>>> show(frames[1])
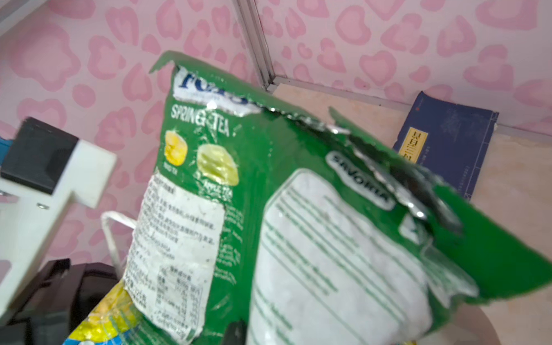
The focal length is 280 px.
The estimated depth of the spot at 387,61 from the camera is 555 millimeters.
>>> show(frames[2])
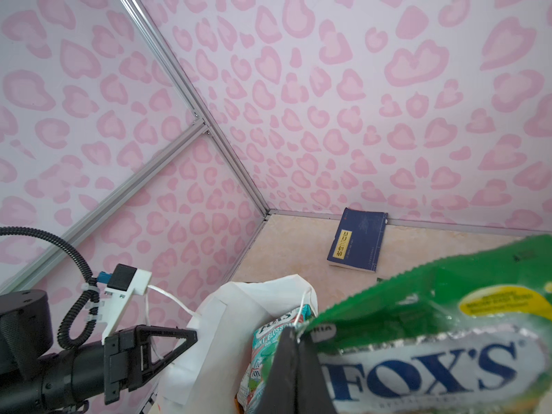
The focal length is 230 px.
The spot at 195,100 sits 733 millimeters from the camera.
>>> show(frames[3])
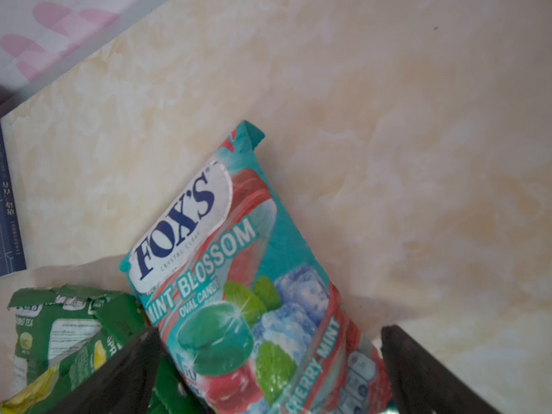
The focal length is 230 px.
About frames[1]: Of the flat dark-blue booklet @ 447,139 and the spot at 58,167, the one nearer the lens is the spot at 58,167.
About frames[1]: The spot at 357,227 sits 78 millimeters from the camera.
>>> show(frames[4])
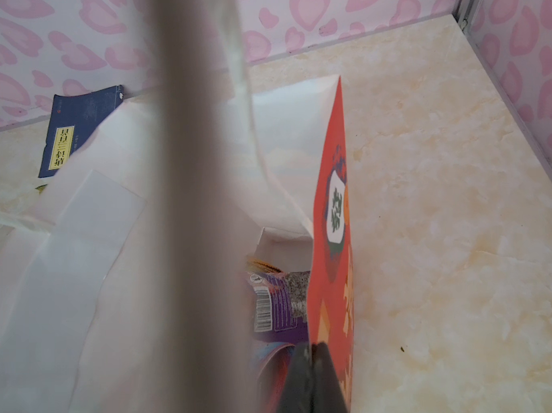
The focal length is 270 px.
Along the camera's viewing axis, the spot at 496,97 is 385 millimeters out.
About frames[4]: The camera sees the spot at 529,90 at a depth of 391 millimeters.
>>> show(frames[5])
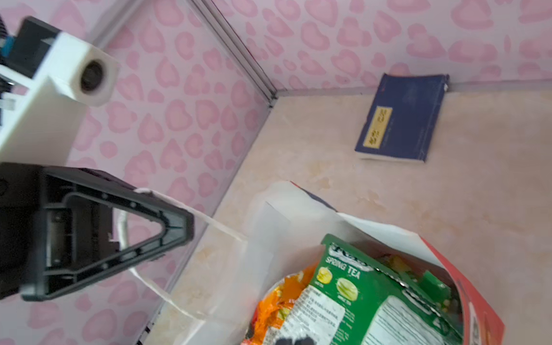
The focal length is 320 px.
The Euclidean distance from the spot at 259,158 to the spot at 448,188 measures 444 millimeters.
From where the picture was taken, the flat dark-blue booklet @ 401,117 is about 604 millimeters away.
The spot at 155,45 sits 738 millimeters from the camera.
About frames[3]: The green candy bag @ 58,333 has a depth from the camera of 167 millimeters.
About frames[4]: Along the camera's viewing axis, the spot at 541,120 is 380 millimeters out.
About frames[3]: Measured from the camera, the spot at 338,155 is 125 millimeters away.
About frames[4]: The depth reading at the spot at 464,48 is 434 millimeters.
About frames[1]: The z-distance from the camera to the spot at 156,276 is 113 millimeters.
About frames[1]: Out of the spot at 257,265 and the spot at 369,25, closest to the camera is the spot at 257,265.
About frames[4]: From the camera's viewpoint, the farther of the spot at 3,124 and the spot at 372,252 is the spot at 3,124.
